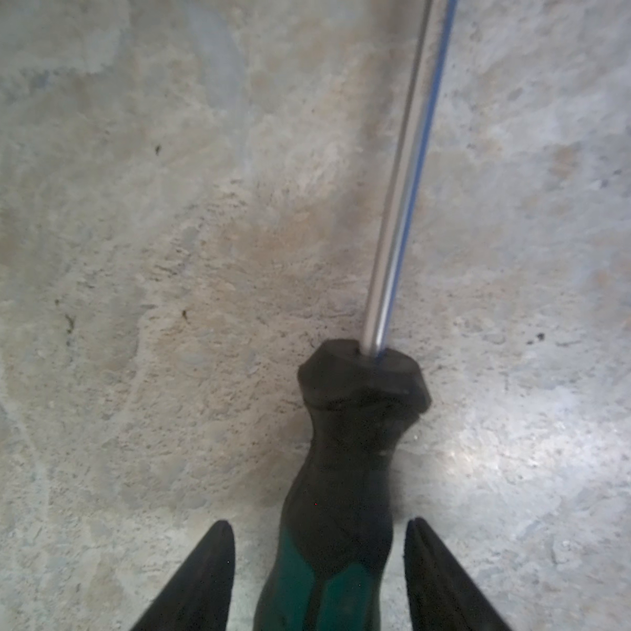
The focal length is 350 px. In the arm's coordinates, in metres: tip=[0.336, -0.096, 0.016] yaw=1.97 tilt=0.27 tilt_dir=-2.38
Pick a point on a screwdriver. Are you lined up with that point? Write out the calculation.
Screwdriver: at (337, 570)
Where the gripper would land: (322, 529)
Gap right in the picture ≈ 0.005 m
Gap up in the picture ≈ 0.007 m (measured parallel to the ground, though from here the point appears below the landing spot)
Picture right, in the arm's axes = (cos(yaw), sin(yaw)) = (cos(1.97), sin(1.97)) = (-0.389, 0.921)
Picture up, in the arm's axes = (-sin(yaw), cos(yaw)) = (-0.921, -0.389)
Move = gap right * picture right + gap up * picture up = 0.005 * (-0.389, 0.921) + 0.007 * (-0.921, -0.389) = (-0.008, 0.002) m
New position = tip + move = (0.336, -0.096) + (-0.008, 0.002) = (0.328, -0.094) m
Distance to move = sqrt((-0.008)^2 + 0.002^2) = 0.008 m
Lined up (within 0.02 m)? 0.008 < 0.02, so yes
